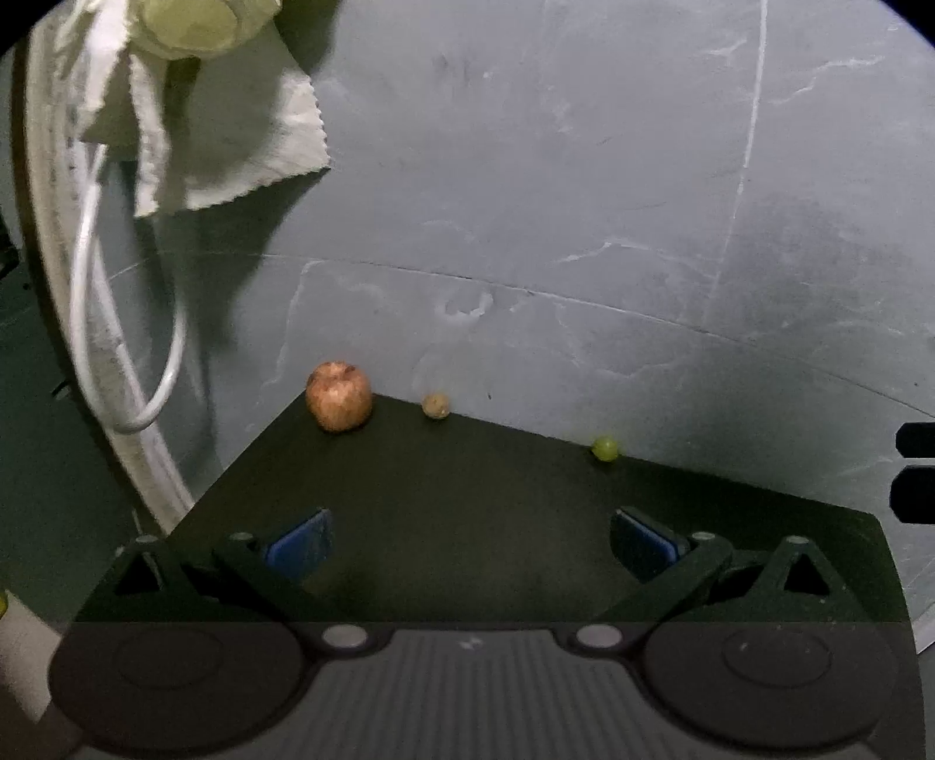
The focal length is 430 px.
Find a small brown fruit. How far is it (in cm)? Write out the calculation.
Position in the image: (339, 397)
Opposite edges: (339, 362), (339, 432)
Size in pixels = 432 − 362 = 70 px
Real size ≈ 6.4 cm
Distance = focal length × real size ÷ size in pixels = 430 × 6.4 ÷ 70 = 39.3 cm
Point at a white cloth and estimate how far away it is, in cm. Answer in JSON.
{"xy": [219, 127], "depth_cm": 25.5}
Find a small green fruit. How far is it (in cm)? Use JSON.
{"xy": [605, 447], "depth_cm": 38.4}
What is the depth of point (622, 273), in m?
0.311
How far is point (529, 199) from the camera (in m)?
0.299
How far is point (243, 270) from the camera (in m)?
0.408
